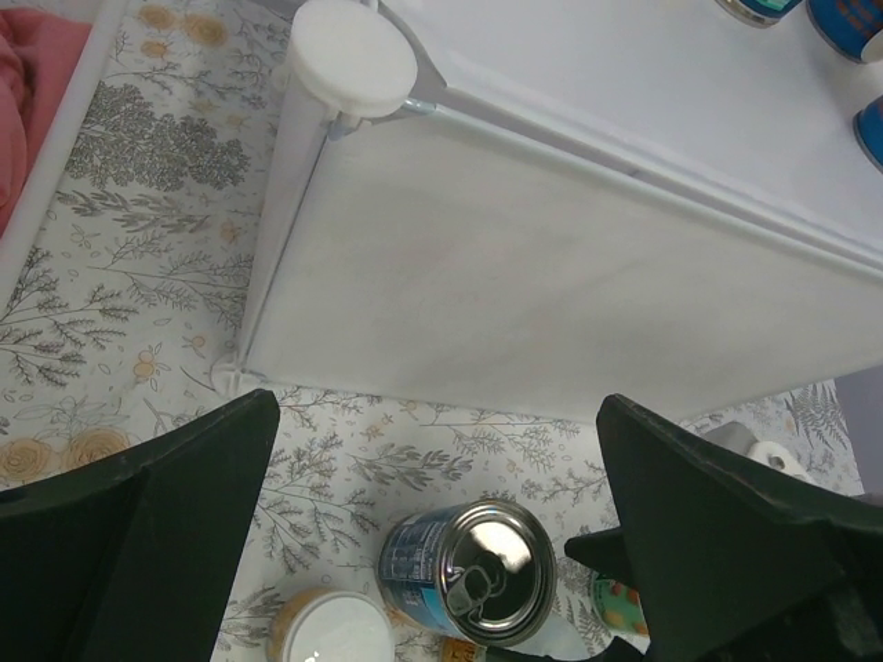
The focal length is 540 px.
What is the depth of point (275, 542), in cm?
38.0
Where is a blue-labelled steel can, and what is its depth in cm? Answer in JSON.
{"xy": [467, 573], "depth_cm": 32.1}
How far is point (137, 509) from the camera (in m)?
0.09
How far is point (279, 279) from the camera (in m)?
0.26
